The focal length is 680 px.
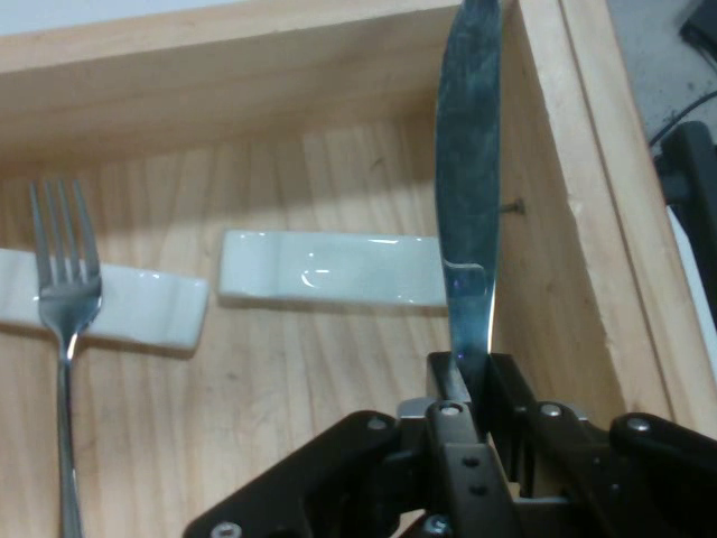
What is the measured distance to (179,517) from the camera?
30.4 cm

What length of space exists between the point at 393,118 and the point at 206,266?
12.2 cm

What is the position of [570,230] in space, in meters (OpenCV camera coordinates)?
(0.076, -0.014, 0.245)

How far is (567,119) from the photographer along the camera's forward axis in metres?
0.250

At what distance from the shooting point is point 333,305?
0.328 meters

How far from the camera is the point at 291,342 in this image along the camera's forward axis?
1.063ft

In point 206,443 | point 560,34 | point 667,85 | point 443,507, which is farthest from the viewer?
point 667,85

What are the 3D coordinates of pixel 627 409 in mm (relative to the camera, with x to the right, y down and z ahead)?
(89, 47, 226)

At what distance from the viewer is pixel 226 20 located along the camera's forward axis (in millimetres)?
266

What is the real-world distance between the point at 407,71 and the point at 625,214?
12.2 cm

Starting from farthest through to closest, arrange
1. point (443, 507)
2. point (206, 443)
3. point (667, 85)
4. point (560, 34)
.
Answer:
point (667, 85), point (206, 443), point (560, 34), point (443, 507)

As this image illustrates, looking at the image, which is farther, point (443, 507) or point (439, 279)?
point (439, 279)

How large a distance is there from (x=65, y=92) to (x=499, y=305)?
219mm

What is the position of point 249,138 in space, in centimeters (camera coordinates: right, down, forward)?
(-5.6, -6.6, 34.6)

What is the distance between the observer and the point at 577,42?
10.11 inches

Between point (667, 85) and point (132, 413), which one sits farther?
point (667, 85)

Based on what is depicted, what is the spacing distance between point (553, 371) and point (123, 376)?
0.639 feet

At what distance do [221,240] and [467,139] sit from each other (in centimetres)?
18.7

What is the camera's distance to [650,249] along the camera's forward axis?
0.238 m

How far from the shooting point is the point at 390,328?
0.326m

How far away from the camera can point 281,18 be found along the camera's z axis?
0.266 meters

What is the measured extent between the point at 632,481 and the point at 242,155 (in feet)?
0.910

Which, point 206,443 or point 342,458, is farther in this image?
point 206,443
